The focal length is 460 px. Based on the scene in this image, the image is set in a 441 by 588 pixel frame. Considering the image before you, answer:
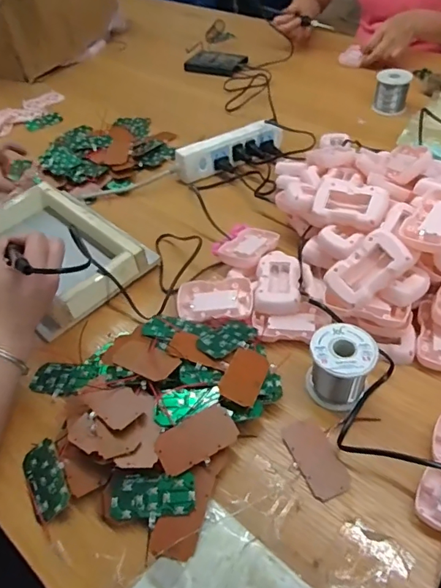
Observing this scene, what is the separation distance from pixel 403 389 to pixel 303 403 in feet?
0.34

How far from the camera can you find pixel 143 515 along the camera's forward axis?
399 millimetres

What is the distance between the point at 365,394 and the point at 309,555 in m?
0.16

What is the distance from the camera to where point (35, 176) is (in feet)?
2.57

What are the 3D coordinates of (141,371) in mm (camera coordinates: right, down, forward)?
(-80, 78, 466)

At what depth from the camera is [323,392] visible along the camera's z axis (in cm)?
47.2

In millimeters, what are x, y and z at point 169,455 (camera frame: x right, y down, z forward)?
(-45, 144, 415)

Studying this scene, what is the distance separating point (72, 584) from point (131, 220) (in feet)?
1.61

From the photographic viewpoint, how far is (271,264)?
573 millimetres

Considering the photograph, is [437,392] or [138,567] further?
[437,392]

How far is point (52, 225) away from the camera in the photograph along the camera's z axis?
2.322 ft

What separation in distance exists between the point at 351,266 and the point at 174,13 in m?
1.00

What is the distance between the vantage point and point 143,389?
0.46m

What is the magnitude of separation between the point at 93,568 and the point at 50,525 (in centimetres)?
5.6

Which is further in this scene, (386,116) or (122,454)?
(386,116)

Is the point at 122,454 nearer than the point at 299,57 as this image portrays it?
Yes

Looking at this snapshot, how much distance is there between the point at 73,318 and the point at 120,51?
88.5 cm

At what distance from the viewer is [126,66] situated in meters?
1.11

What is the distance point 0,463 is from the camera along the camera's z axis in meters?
0.46

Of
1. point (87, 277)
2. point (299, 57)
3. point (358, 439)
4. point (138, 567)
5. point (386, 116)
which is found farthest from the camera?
point (299, 57)

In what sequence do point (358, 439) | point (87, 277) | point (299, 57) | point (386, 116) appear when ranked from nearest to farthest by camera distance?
point (358, 439)
point (87, 277)
point (386, 116)
point (299, 57)

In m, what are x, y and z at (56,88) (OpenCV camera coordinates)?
(-0.375, -0.469, 1.060)

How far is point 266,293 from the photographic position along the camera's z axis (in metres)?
0.54
